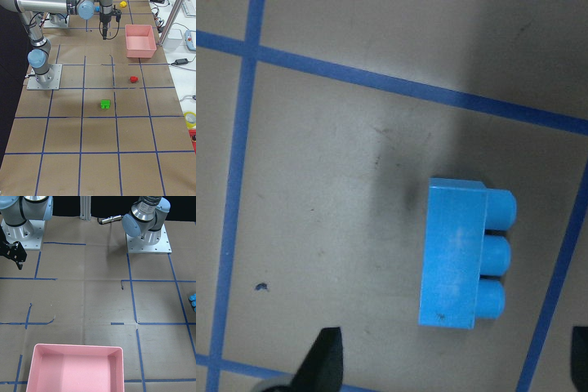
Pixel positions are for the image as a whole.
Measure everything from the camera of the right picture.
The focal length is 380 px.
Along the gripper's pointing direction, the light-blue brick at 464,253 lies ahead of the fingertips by 0.08 metres.
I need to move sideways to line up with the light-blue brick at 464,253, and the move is 0.01 metres to the right.
